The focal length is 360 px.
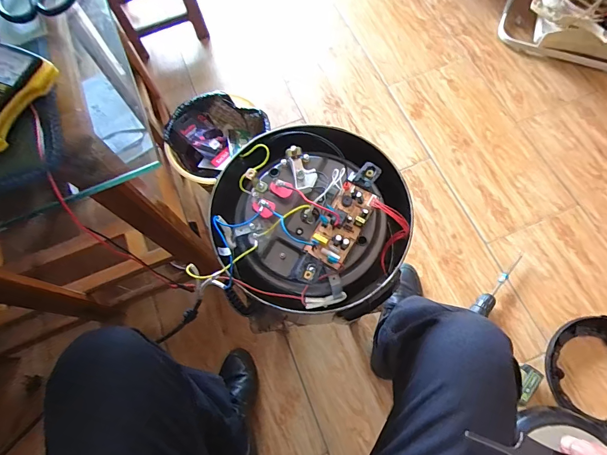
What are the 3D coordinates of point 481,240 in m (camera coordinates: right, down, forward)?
(0.498, 0.035, 1.010)

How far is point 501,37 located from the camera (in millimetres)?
1259

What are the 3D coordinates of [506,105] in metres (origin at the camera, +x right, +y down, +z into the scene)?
(0.655, -0.394, 1.168)

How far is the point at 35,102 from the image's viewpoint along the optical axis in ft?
1.246

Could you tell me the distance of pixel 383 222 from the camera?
0.497 m

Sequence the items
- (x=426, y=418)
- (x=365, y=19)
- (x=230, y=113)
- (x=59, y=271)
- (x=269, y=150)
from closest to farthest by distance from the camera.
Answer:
1. (x=426, y=418)
2. (x=269, y=150)
3. (x=59, y=271)
4. (x=230, y=113)
5. (x=365, y=19)

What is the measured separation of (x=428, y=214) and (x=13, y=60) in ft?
3.058

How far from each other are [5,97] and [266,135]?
0.972ft

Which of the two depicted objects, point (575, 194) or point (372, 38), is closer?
point (575, 194)

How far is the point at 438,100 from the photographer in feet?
3.873

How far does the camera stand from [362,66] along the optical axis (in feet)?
4.102

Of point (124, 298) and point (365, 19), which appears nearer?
point (124, 298)

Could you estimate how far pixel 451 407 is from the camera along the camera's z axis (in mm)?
391

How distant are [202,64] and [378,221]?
44.21 inches

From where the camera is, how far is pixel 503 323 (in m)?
0.924

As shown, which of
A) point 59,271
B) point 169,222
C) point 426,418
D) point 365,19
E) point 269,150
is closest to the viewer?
point 426,418

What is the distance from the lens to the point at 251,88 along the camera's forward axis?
1250mm

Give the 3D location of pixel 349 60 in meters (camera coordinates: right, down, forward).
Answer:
(0.160, -0.581, 1.264)

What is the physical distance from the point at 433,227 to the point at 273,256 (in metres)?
0.669

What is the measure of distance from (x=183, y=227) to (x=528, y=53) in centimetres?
126.6

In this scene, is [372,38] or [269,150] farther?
[372,38]

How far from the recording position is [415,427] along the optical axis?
409 millimetres

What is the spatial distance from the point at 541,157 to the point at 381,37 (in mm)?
668
